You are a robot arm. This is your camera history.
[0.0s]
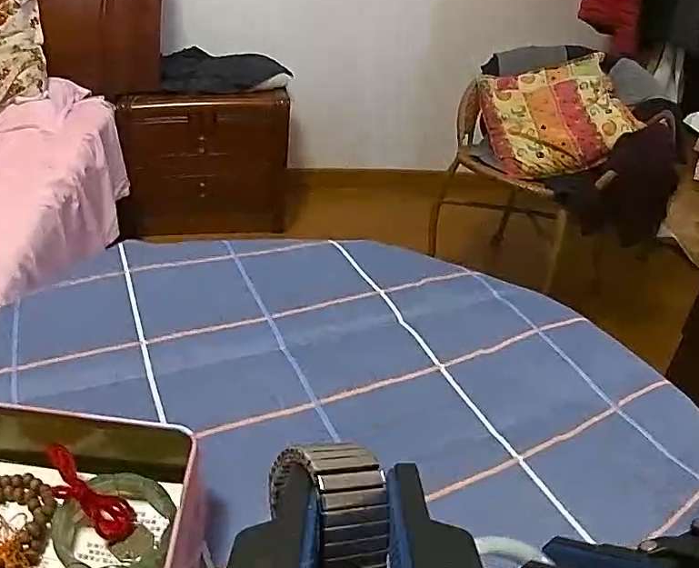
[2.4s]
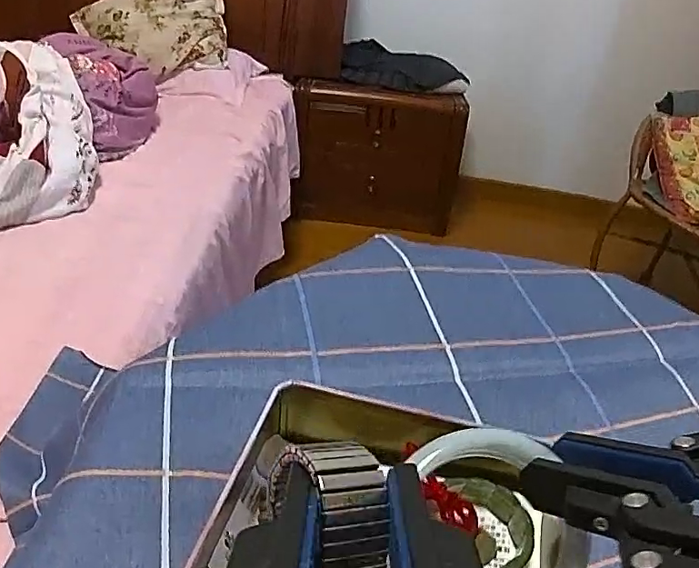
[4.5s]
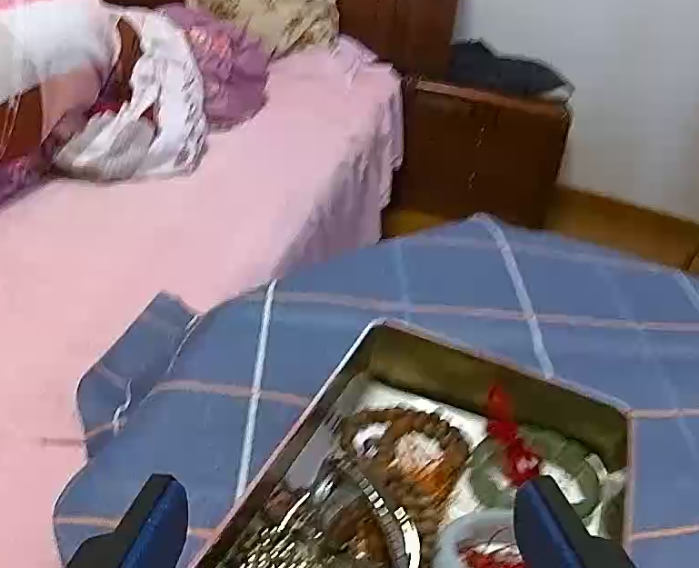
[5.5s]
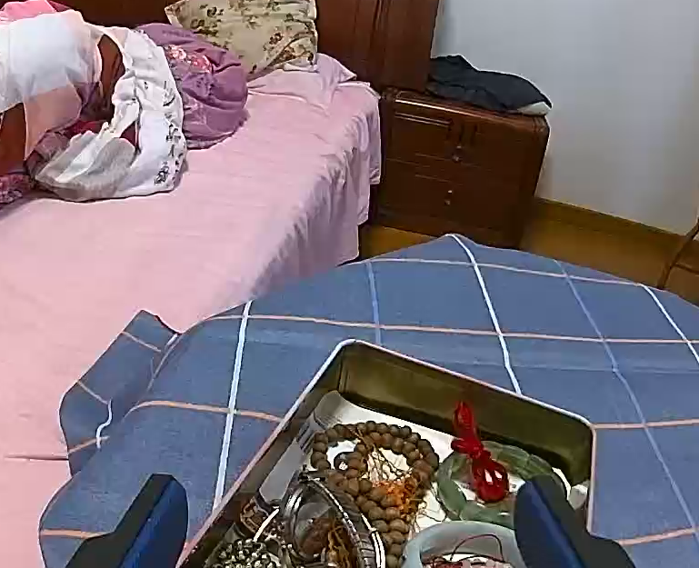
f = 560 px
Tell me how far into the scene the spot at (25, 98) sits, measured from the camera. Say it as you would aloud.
Seventy-five centimetres
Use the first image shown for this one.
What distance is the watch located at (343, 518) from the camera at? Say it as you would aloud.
Eleven centimetres
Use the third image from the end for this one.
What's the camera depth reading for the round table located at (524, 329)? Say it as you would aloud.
Forty-one centimetres
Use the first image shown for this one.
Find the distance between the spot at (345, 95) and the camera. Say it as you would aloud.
Two hundred nine centimetres
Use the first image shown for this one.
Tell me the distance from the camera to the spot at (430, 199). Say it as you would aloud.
Two hundred twenty-five centimetres
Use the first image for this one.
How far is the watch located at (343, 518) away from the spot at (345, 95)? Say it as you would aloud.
Two hundred thirteen centimetres
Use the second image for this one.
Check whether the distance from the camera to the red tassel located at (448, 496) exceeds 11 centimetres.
Yep
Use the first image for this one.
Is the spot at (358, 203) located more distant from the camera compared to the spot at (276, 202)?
Yep
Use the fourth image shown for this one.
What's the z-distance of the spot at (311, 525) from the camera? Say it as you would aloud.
Twenty-three centimetres
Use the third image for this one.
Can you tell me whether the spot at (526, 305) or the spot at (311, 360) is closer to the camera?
The spot at (311, 360)
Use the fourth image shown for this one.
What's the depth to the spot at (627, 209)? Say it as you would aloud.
Two hundred ten centimetres
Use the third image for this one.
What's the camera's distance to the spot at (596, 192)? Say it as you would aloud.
Two hundred nine centimetres
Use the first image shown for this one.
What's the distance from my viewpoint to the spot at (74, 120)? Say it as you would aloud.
One hundred thirty-eight centimetres
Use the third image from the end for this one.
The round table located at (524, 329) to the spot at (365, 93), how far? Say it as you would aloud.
One hundred thirty-nine centimetres
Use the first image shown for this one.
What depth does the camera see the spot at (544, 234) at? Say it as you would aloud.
One hundred forty-four centimetres
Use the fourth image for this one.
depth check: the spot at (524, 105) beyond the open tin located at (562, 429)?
Yep
